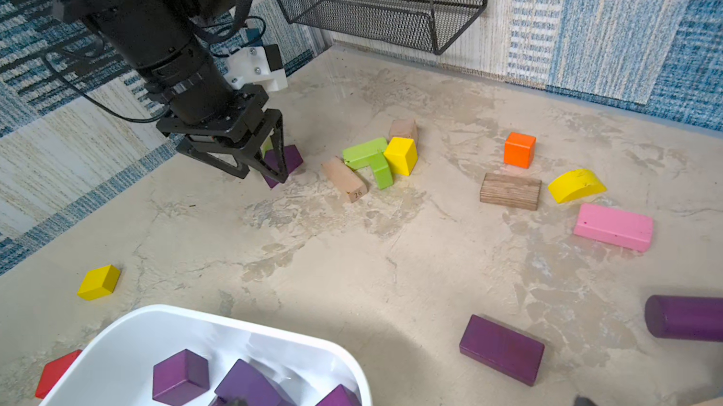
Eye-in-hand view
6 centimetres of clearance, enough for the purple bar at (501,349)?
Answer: Yes.
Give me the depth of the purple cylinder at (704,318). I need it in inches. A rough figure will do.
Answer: About 9 inches.
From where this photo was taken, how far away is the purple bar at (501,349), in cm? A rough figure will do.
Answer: About 25 centimetres.
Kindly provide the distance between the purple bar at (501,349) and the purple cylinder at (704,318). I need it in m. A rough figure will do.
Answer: About 0.14 metres.
